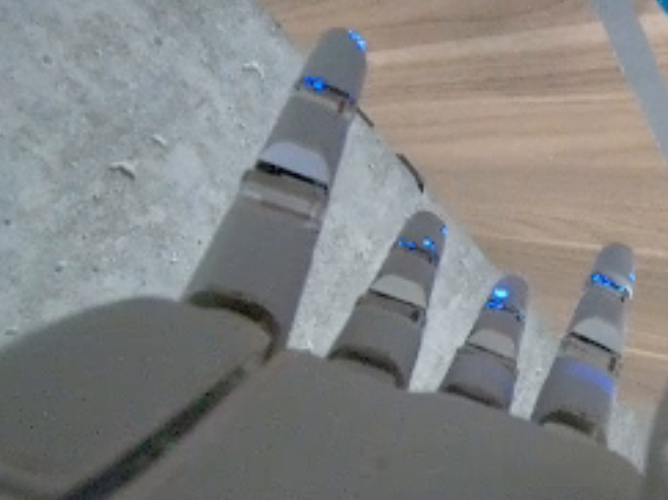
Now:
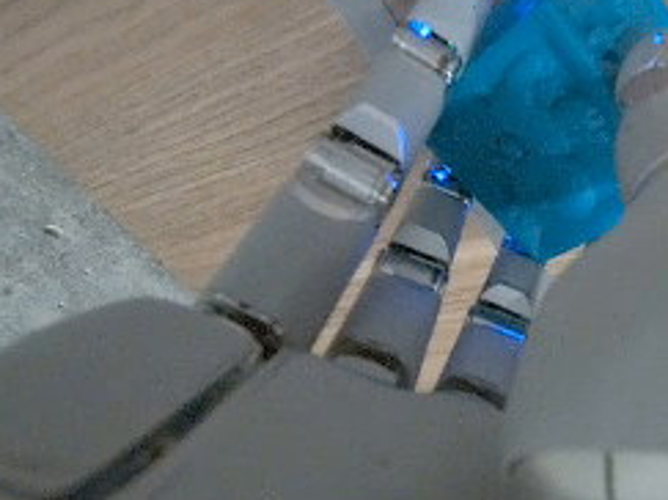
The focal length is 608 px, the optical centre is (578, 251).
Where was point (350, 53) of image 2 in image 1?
out of view
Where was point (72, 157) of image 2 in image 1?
out of view
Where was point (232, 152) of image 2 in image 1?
out of view
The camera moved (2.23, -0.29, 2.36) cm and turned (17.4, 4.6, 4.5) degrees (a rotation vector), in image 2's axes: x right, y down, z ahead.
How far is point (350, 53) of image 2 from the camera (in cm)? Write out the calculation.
In image 1: out of view, so can't triangulate
Depth ≈ 21.4 cm
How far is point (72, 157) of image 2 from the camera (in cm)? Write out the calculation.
In image 1: out of view, so can't triangulate
Depth ≈ 29.9 cm
